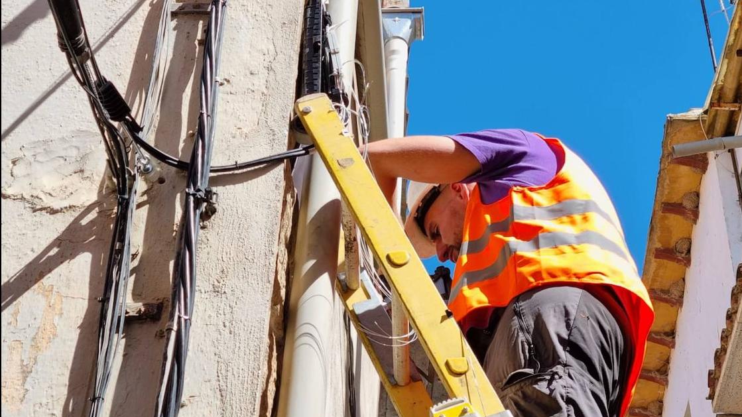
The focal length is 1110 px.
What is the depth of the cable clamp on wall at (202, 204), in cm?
330.9
